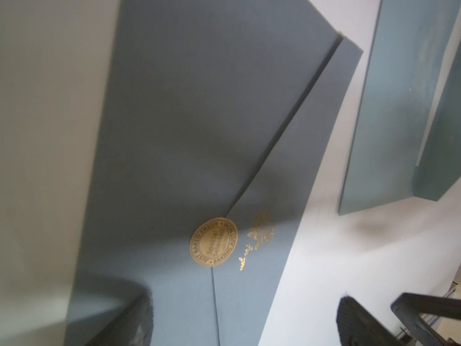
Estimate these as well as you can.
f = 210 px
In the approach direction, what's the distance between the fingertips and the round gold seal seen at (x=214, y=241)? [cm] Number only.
2.0
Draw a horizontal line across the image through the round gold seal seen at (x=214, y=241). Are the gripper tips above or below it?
below
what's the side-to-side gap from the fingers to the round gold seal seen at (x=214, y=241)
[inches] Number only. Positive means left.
0.6
